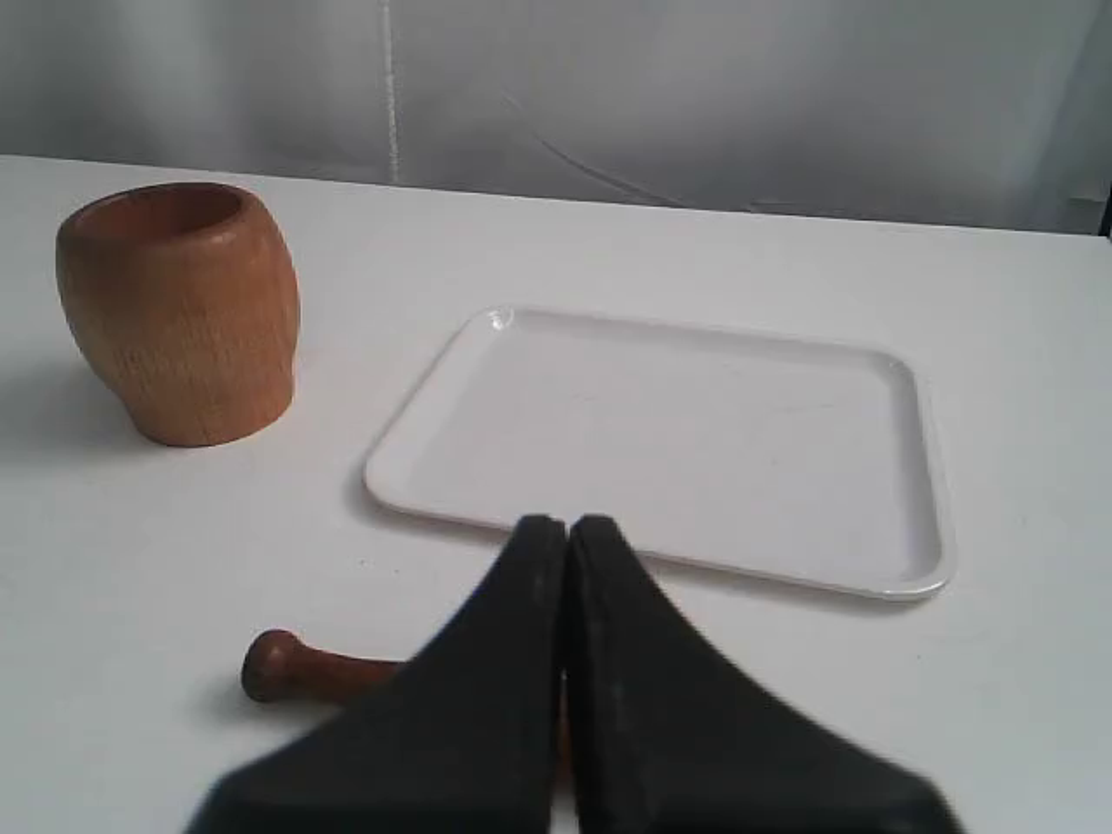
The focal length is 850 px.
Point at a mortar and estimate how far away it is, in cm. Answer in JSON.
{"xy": [178, 315], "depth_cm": 38.7}
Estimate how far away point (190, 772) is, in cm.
28.9
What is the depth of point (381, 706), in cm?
6.9
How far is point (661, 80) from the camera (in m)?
0.753
